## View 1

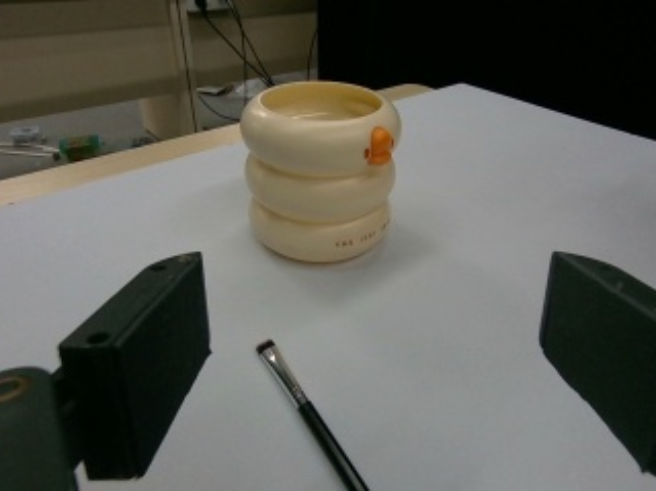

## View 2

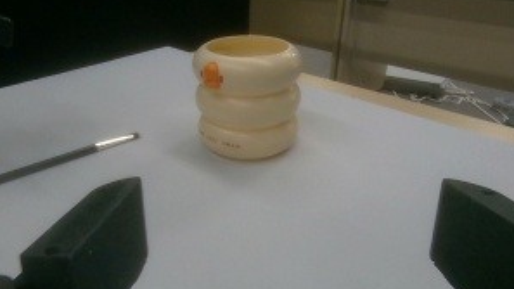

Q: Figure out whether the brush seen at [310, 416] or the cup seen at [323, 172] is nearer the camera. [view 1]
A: Out of the cup seen at [323, 172] and the brush seen at [310, 416], closest to the camera is the brush.
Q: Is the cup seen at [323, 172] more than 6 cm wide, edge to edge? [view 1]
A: yep
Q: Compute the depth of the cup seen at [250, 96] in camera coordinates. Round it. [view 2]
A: Seen from the camera, the cup seen at [250, 96] lies at a depth of 33 cm.
